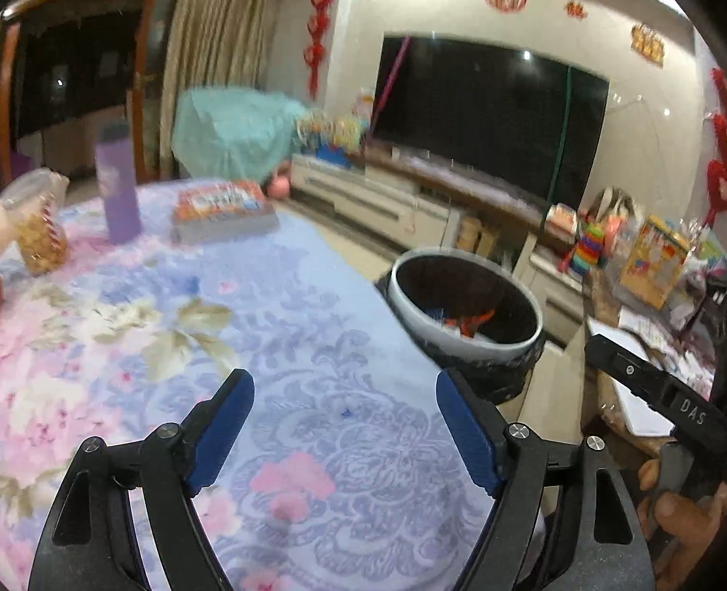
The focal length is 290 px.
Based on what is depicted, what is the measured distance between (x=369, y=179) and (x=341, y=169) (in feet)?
0.728

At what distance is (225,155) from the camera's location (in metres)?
1.502

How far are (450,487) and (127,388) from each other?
0.267 meters

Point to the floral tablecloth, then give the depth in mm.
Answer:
(309, 277), 344 mm

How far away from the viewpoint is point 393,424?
0.213 metres

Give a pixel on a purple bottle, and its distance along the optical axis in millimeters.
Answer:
(116,191), 301 millimeters

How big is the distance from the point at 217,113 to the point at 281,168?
2.158 feet

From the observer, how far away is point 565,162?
946 mm

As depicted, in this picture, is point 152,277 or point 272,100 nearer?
point 152,277

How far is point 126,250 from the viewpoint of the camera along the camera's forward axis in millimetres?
331

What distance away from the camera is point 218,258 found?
0.361 m

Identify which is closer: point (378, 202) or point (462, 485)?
point (462, 485)

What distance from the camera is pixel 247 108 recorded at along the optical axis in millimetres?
1696

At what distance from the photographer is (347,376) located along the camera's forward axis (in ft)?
0.803

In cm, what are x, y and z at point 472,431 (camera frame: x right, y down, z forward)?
(3.4, 4.1, 7.8)

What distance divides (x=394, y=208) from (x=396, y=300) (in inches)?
47.45

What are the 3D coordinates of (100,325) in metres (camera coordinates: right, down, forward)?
(-0.270, 0.032, 0.214)

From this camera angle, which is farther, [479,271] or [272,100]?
[272,100]

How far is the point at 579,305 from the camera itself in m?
0.957
